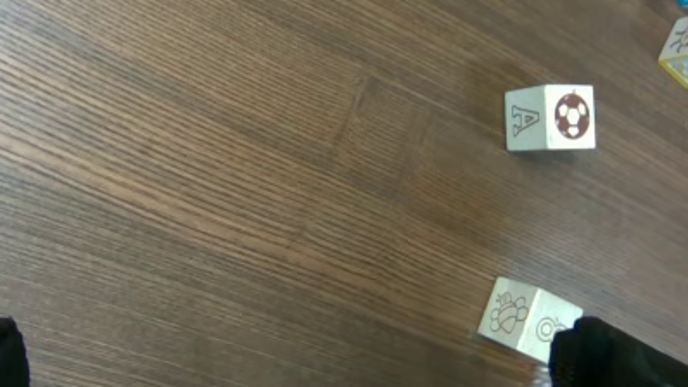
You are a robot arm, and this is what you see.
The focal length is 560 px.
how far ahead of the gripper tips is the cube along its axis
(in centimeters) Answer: around 12.2 centimeters
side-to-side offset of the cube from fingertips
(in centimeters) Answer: right: 10.6 centimeters
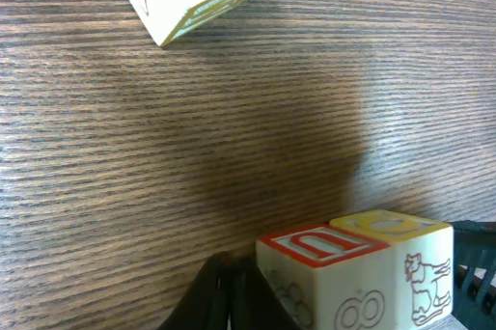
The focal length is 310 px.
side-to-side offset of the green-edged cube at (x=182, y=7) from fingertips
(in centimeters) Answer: left: 0.9 centimeters
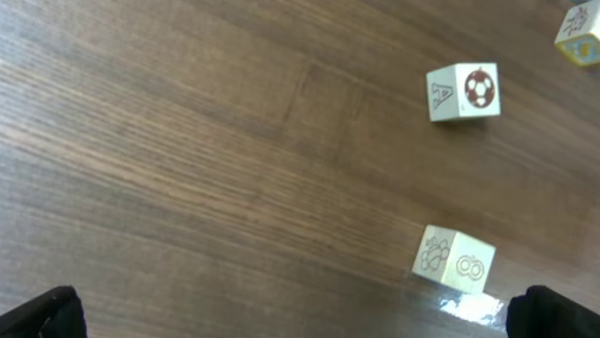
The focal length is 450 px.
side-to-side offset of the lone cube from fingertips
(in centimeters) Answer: right: 8.5 centimeters
